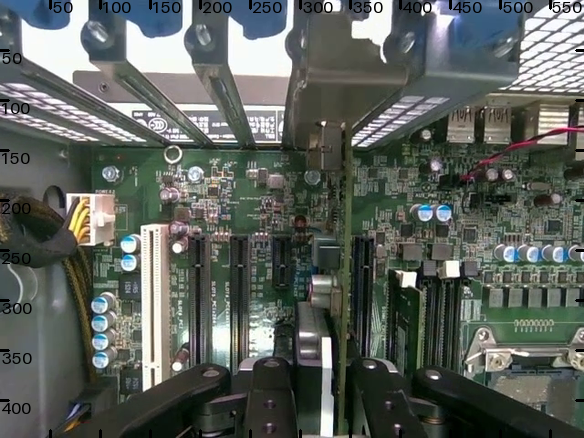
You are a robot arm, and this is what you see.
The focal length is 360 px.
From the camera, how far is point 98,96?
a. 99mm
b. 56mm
a. 99mm
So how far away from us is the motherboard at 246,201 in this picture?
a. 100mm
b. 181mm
b. 181mm
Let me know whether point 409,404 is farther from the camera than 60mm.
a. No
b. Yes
b. Yes
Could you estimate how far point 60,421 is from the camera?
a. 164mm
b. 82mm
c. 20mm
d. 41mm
a. 164mm
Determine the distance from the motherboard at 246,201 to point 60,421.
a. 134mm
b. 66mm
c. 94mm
a. 134mm
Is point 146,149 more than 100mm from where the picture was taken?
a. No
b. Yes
b. Yes
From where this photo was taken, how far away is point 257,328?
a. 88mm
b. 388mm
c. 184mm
c. 184mm
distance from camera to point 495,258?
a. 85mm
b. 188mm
b. 188mm
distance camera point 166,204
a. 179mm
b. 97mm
a. 179mm
